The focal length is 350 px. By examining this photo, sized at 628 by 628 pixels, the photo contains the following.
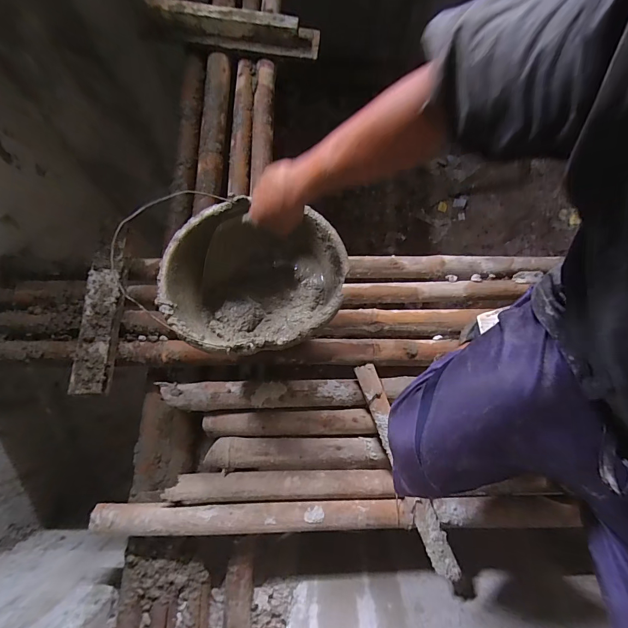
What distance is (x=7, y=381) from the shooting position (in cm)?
83.6

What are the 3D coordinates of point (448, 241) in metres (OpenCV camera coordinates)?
(0.910, -0.493, 2.370)

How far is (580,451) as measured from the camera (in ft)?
1.32

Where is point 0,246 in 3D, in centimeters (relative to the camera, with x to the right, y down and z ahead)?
(-69.7, -15.2, 79.4)

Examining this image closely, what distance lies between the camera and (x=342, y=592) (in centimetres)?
68.3

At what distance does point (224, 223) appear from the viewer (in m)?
0.57

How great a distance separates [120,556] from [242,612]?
1.109 feet

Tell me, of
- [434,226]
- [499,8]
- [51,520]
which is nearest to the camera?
[499,8]

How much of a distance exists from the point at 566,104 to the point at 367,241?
7.490 ft

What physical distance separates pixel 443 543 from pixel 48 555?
2.823ft

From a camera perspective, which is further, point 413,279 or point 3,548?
point 3,548

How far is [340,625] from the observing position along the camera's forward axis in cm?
60.3

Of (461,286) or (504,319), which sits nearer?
(504,319)

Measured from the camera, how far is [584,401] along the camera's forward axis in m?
0.39

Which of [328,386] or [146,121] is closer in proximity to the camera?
[328,386]

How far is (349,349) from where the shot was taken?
71.9 cm

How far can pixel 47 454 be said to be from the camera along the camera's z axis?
0.99 metres

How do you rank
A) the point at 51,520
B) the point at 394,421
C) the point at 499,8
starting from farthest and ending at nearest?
1. the point at 51,520
2. the point at 394,421
3. the point at 499,8

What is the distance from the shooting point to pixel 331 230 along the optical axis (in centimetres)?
56.2

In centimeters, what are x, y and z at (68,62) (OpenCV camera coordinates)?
(-69.6, -71.5, 99.5)

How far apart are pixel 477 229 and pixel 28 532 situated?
100.73 inches

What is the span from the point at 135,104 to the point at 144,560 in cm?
140.5

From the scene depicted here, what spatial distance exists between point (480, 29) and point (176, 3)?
917 millimetres
